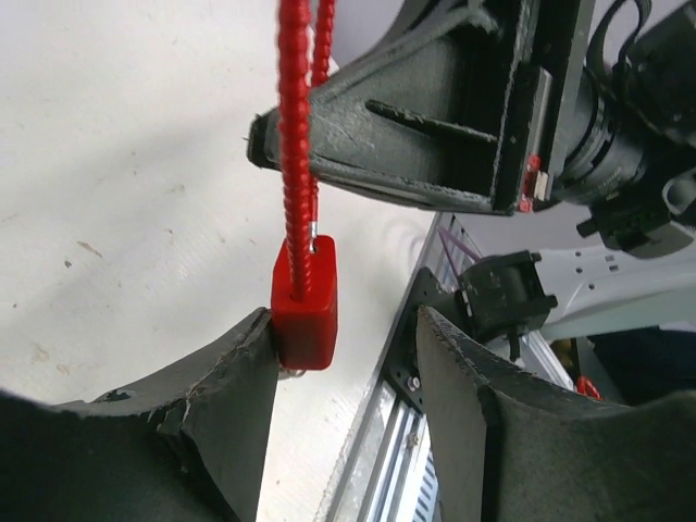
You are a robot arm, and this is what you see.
Estimate how far the rigid red lock seen at (306, 325) sits to the left or right of the gripper tips. Use a full sentence.

The left/right gap between the gripper fingers and the rigid red lock seen at (306, 325) measures 1.2 centimeters to the left.

